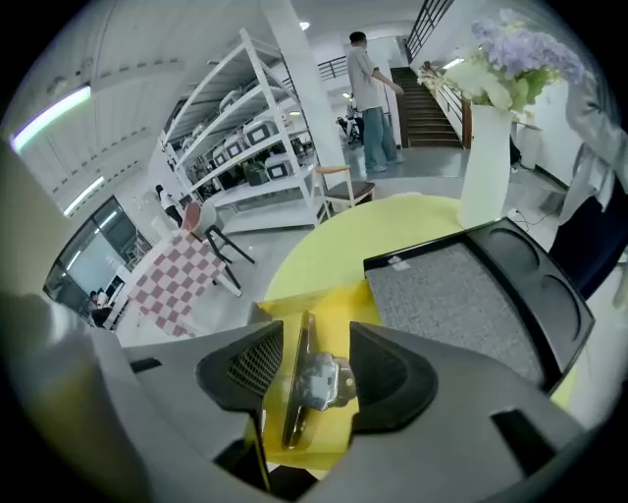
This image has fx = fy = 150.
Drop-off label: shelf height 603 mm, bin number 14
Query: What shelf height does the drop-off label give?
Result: The label gives a shelf height of 603 mm.
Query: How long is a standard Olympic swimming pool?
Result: 50 metres
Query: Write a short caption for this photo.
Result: A gripper reaches into a yellow container beside a black tray on a round yellow table.
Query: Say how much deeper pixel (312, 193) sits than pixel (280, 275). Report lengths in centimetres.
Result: Pixel (312, 193) is farther by 117.7 cm.
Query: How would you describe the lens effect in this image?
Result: Strong fisheye distortion with dark corners
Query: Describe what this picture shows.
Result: A wide-angle view from a gripper shows a yellow container, a black tray and a vase of flowers on a yellow table, with white shelves, a checked tablecloth, people and a staircase in the room behind.
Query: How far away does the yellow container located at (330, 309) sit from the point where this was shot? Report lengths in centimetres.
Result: The depth is 22.8 cm.
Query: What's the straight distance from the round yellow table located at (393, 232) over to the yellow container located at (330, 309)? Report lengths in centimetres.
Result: That's roughly 23.3 cm.
